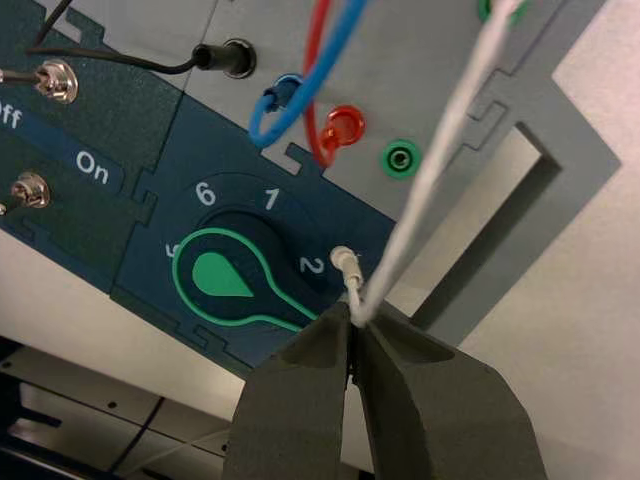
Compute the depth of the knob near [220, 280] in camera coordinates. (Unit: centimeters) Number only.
16.3
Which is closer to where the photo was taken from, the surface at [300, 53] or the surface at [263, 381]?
surface at [263, 381]
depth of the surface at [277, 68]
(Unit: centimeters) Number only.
15.1
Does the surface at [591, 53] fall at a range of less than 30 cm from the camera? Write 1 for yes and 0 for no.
1
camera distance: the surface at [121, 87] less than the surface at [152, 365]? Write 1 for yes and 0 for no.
1
